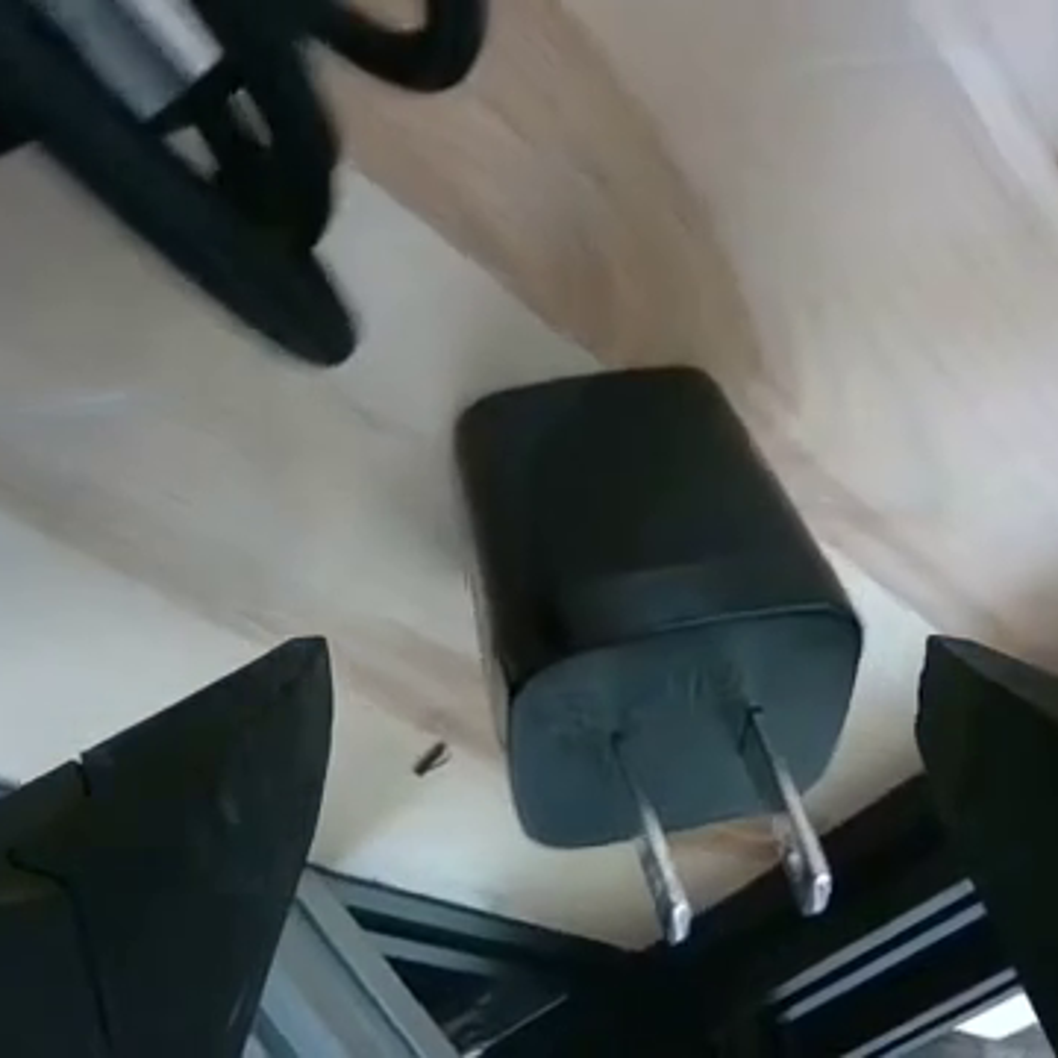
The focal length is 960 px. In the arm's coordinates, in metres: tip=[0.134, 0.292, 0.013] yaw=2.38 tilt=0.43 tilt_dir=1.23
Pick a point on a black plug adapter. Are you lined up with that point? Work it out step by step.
Black plug adapter: pixel (648, 636)
Spot straight below the gripper: (650, 688)
Error right in the picture ≈ -0.005 m
Error up in the picture ≈ 0.026 m
Picture right, in the arm's axes = (cos(yaw), sin(yaw)) = (cos(2.38), sin(2.38)) = (-0.724, 0.690)
Picture up, in the arm's axes = (-sin(yaw), cos(yaw)) = (-0.690, -0.724)
Move = error right · picture right + error up · picture up = -0.005 · (-0.724, 0.690) + 0.026 · (-0.690, -0.724) = (-0.014, -0.022) m
Target = tip + move = (0.134, 0.292) + (-0.014, -0.022) = (0.120, 0.270) m
Distance to move = √((-0.014)² + (-0.022)²) = 0.026 m
Lined up (within 0.02 m)? 0.026 ≥ 0.02, so no
